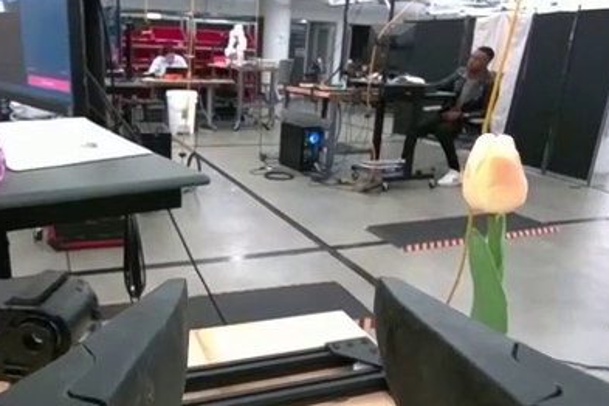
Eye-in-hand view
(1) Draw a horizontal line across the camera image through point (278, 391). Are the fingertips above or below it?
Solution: above
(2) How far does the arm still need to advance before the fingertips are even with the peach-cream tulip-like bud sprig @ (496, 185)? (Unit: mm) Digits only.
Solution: 161
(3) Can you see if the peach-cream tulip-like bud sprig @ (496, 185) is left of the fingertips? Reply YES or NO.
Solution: NO
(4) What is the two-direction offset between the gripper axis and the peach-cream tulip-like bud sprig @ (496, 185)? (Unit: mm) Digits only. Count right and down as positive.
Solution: (130, 22)
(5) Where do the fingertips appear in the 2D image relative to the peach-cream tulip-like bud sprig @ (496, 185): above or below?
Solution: below
